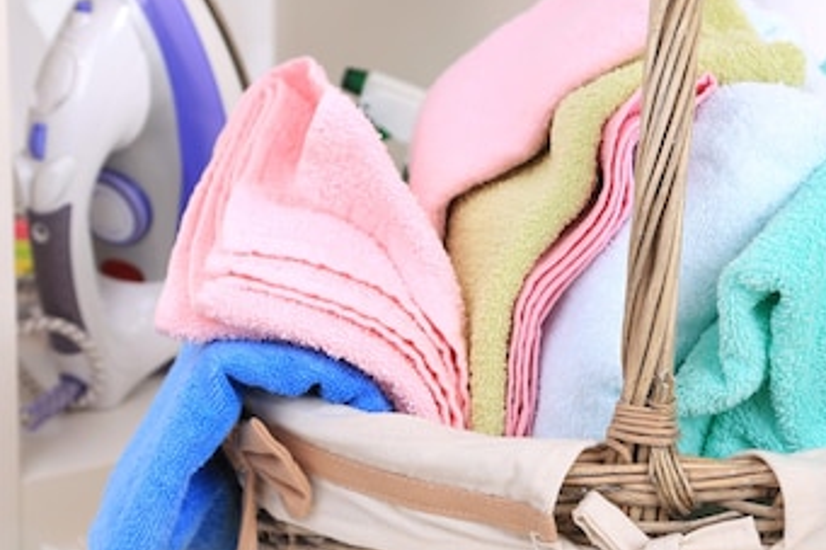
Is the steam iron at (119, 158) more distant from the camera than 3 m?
Nope
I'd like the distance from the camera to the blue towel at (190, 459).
About 1.40 m
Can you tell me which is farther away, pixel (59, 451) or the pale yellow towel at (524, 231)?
Pixel (59, 451)
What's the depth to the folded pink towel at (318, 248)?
About 1.43 m
